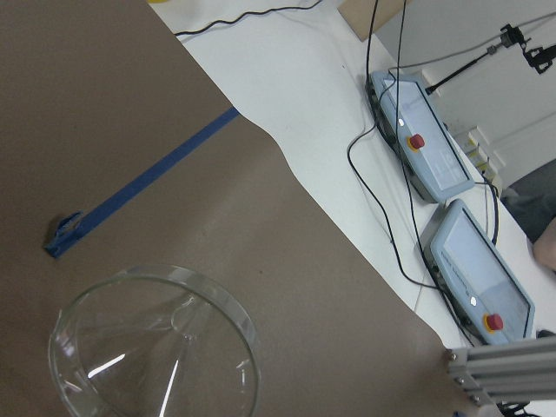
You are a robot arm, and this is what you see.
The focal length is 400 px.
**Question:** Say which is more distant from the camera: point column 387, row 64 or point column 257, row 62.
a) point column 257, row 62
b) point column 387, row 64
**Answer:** b) point column 387, row 64

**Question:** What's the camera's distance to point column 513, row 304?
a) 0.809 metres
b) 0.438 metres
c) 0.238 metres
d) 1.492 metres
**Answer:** a) 0.809 metres

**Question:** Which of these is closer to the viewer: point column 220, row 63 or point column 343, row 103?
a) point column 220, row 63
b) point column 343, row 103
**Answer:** a) point column 220, row 63

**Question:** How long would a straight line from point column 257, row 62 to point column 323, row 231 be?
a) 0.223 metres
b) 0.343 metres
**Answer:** b) 0.343 metres

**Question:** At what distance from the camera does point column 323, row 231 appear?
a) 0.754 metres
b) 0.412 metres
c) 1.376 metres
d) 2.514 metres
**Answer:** b) 0.412 metres

